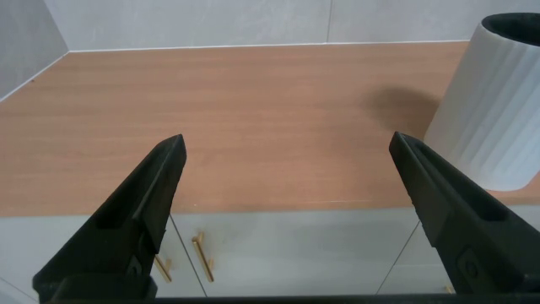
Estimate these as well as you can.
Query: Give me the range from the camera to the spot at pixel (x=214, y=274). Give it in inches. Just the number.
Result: 21.2
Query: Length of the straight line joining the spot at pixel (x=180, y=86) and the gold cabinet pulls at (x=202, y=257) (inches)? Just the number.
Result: 15.1
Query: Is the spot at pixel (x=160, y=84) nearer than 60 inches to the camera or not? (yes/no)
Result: Yes
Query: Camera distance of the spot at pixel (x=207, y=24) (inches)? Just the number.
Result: 30.1
